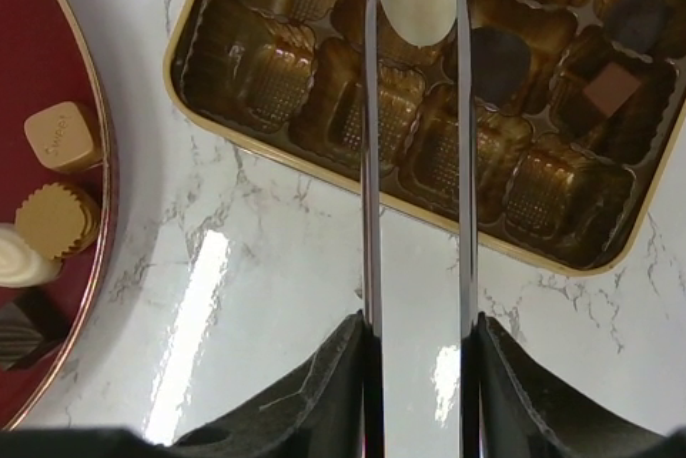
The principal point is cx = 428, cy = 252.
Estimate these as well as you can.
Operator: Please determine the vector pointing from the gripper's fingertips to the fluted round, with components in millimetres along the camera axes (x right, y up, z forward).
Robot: -149, 36, 76
